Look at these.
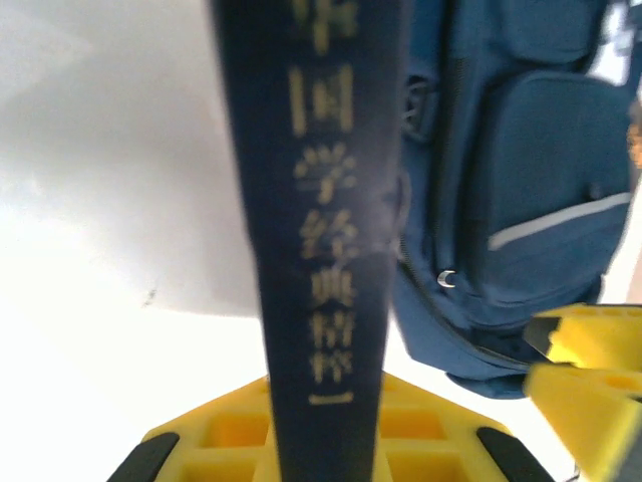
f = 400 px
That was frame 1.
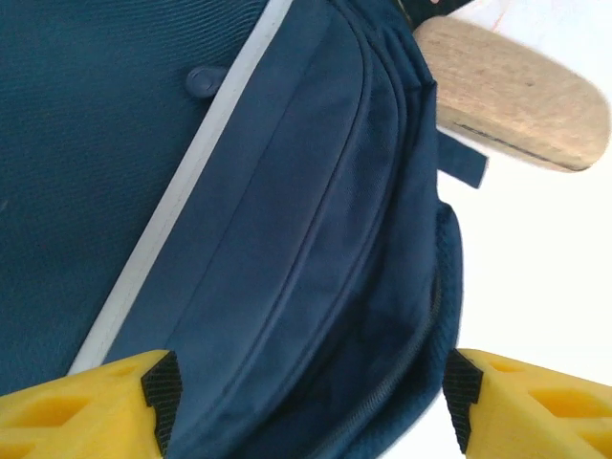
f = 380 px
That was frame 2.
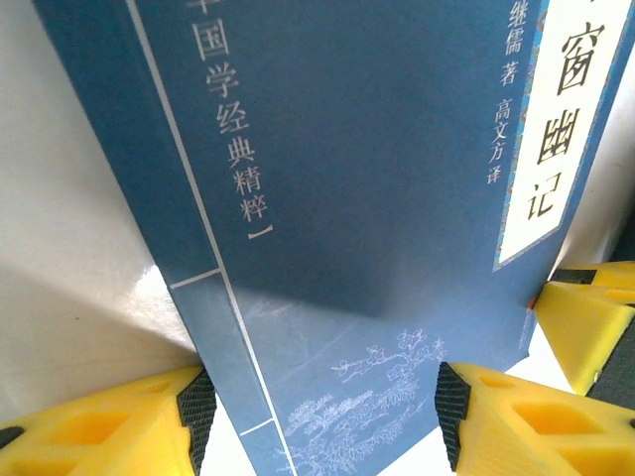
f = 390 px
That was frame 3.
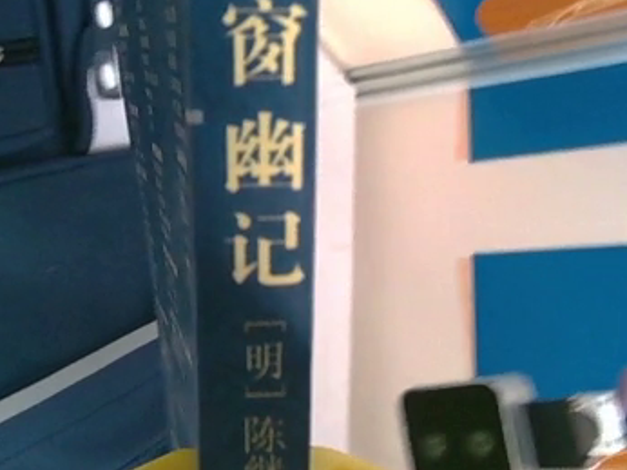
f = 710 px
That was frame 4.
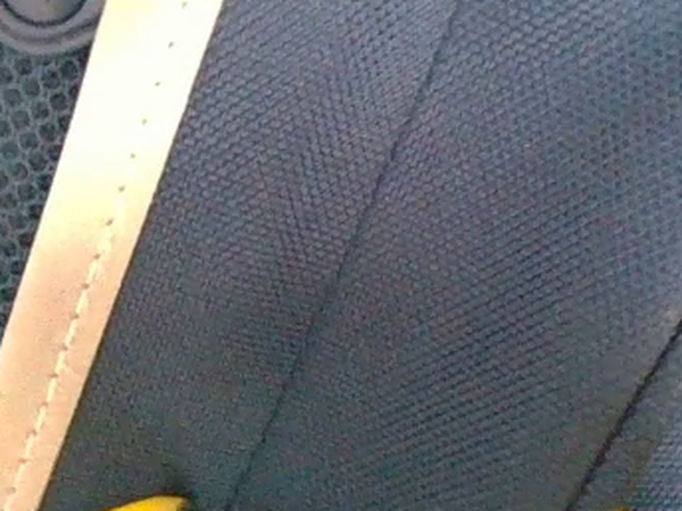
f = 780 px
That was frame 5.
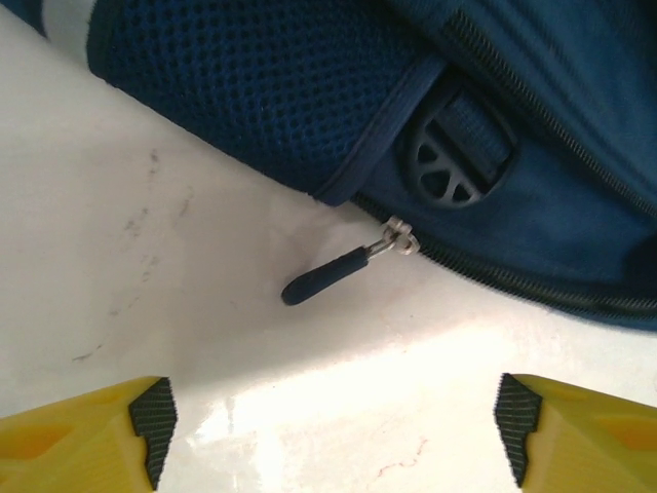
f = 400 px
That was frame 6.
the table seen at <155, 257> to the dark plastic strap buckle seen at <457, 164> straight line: 10 centimetres.
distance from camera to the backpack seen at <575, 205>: 15 centimetres.
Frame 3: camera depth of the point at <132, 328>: 7 centimetres.
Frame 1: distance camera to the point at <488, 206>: 23 centimetres.
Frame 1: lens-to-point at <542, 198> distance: 26 centimetres.
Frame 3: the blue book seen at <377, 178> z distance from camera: 8 centimetres.
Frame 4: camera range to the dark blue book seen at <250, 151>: 5 centimetres.
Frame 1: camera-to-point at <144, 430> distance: 18 centimetres.
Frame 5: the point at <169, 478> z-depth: 9 centimetres.
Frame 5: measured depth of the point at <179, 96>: 7 centimetres.
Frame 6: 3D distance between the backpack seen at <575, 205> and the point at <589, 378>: 7 centimetres.
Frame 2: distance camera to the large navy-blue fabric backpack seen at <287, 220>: 16 centimetres.
